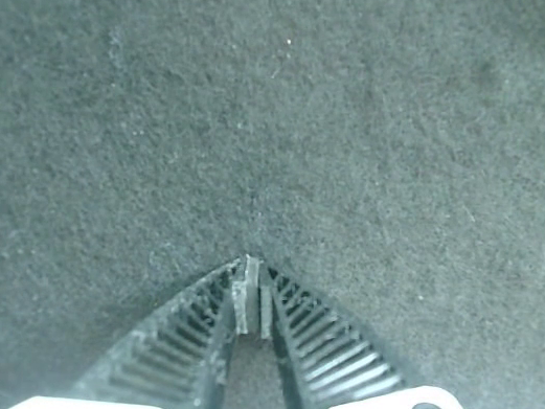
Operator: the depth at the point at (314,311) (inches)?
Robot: 4.4 inches.
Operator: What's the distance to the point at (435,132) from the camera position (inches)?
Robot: 4.9 inches.
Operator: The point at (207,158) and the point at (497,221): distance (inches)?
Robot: 3.1 inches.
